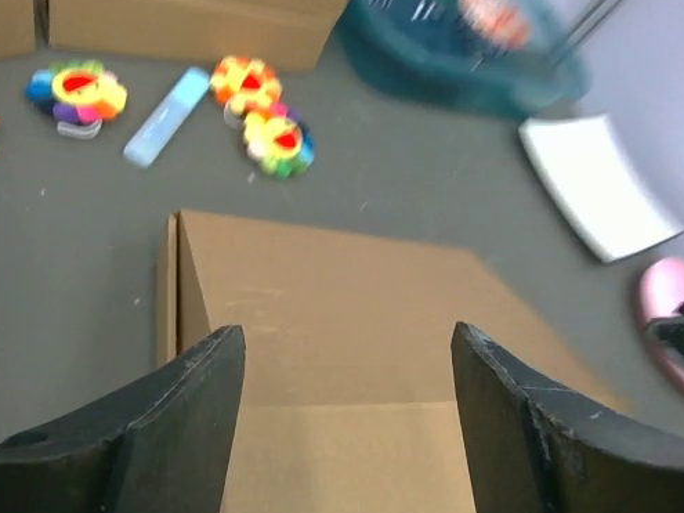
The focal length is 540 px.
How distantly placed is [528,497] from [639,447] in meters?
0.024

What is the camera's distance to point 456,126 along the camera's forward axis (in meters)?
0.677

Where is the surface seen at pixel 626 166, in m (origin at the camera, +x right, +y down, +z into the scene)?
(0.420, -0.132, 0.793)

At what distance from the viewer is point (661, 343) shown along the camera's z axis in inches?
11.72

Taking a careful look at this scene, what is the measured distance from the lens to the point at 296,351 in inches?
10.80

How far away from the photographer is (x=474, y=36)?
724mm

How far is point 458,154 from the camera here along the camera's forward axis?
648mm

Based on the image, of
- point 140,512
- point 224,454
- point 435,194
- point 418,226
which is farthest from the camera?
point 435,194

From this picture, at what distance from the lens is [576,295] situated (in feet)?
2.020

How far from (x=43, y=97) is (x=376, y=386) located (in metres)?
0.342

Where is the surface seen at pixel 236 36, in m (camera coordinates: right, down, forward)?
(-0.100, -0.209, 0.518)

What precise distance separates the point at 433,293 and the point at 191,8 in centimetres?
32.8

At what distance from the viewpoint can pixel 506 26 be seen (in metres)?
0.747

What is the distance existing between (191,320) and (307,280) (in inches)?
2.95

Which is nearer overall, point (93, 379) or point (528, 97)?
point (93, 379)

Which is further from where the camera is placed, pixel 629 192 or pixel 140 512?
pixel 629 192

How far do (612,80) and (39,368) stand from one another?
2.959 feet

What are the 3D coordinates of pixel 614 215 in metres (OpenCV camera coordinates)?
(0.362, -0.055, 0.714)

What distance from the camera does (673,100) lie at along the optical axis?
0.790m

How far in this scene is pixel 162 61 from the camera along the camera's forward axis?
19.90 inches

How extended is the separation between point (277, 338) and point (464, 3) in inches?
24.53

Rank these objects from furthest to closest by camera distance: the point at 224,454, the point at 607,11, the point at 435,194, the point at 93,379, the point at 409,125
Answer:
the point at 607,11 → the point at 409,125 → the point at 435,194 → the point at 93,379 → the point at 224,454

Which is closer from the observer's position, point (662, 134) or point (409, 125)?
point (409, 125)
